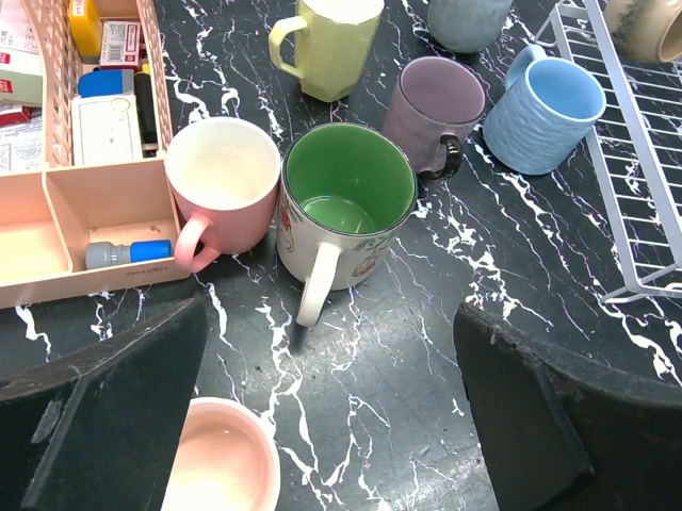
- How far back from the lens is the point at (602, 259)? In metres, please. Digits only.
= 0.450
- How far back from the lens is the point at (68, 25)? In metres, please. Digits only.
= 0.407
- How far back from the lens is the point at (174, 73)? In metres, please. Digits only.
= 0.463
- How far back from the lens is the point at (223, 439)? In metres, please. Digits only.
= 0.314
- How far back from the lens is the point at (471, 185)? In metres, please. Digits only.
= 0.463
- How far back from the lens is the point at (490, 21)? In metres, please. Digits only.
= 0.495
